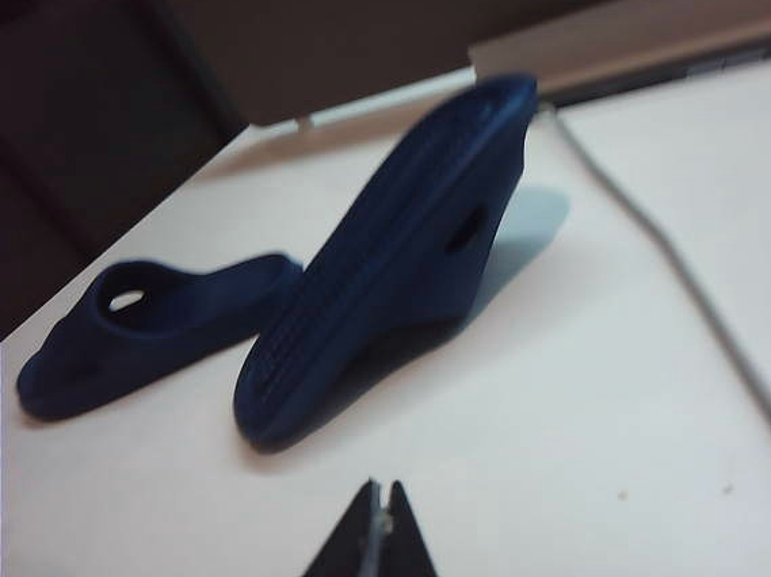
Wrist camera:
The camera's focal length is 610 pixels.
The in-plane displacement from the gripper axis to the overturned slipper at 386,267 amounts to 1 in left and 4 in down.
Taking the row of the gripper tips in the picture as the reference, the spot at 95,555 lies below it.
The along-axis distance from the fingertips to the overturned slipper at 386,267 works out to 9 in.
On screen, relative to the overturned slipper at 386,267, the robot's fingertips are lower.
